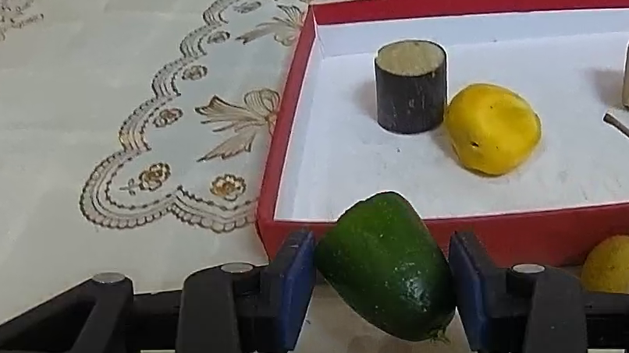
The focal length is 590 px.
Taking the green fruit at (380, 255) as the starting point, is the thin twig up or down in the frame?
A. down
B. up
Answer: B.
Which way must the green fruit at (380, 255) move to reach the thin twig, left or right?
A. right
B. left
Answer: A.
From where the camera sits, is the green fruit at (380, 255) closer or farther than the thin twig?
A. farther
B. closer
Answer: B.
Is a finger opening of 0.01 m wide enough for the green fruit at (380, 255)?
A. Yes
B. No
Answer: B.
